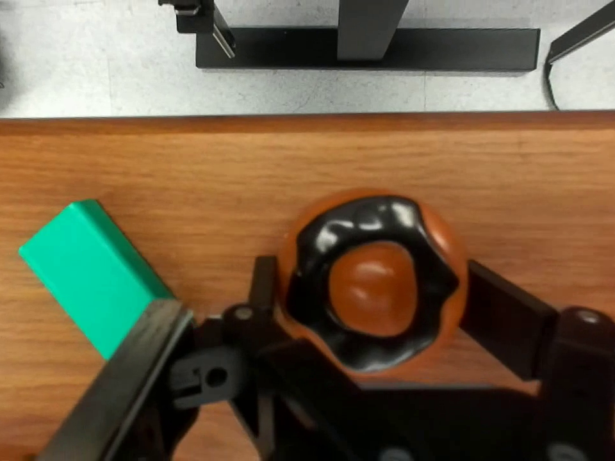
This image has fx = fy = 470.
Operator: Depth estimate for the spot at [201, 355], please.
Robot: Its depth is about 11.1 cm.
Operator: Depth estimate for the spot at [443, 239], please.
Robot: Its depth is about 14.3 cm.
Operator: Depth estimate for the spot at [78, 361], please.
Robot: Its depth is about 18.4 cm.
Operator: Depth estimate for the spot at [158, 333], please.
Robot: Its depth is about 10.8 cm.
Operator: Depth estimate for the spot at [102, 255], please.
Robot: Its depth is about 16.0 cm.
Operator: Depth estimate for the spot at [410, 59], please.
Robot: Its depth is about 85.8 cm.
